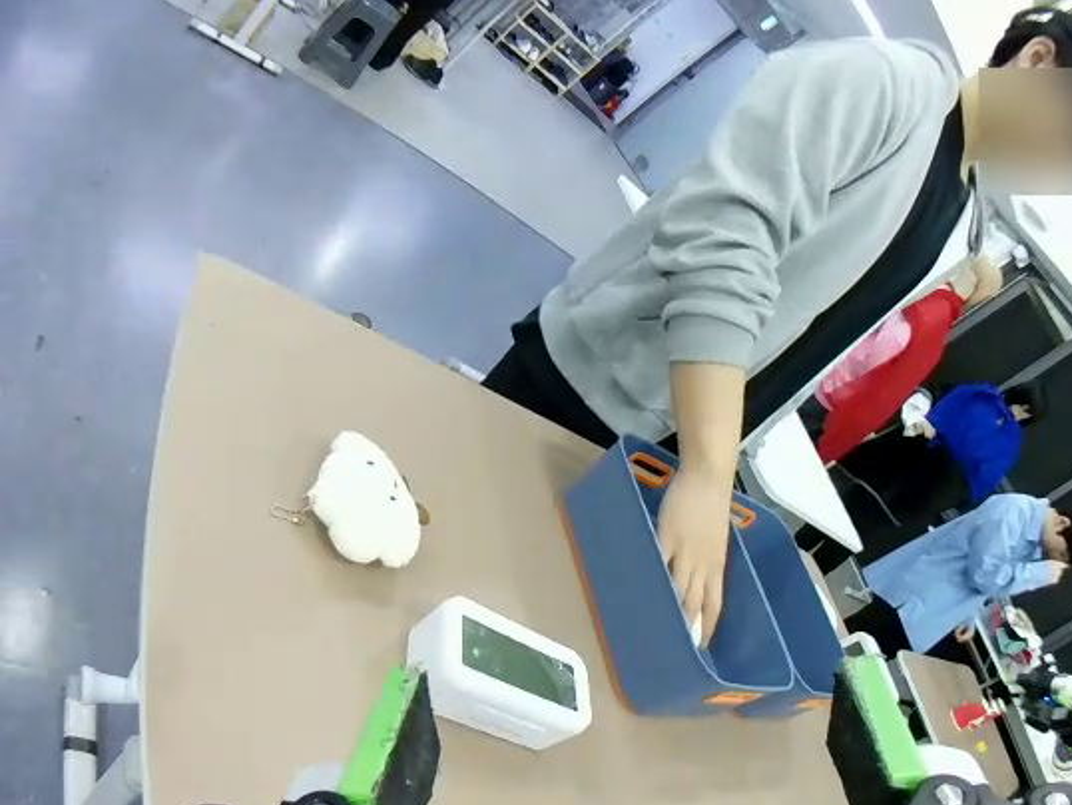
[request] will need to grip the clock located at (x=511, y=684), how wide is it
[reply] approximately 81 mm
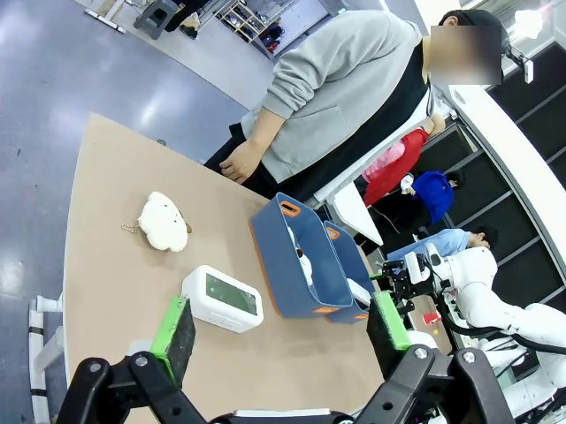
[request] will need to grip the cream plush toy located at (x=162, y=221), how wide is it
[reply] approximately 90 mm
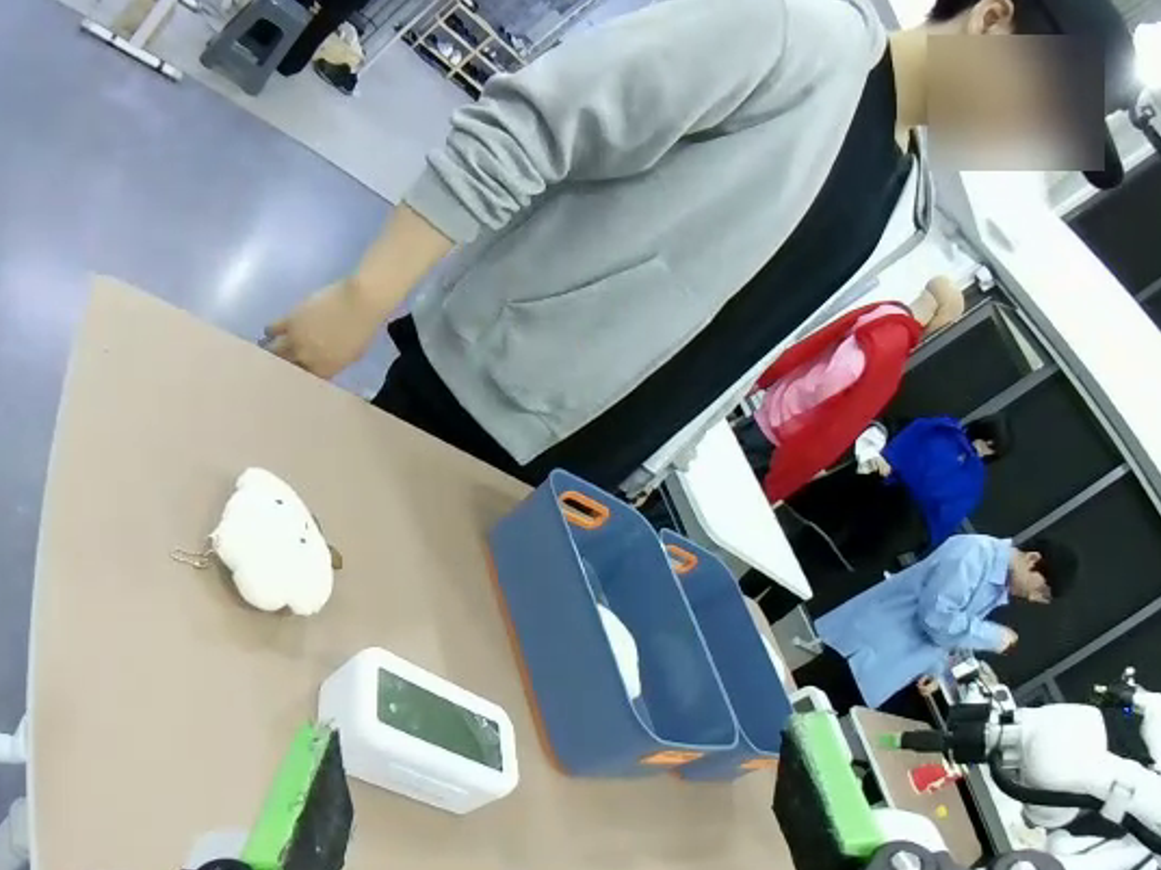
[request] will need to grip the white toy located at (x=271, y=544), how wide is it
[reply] approximately 90 mm
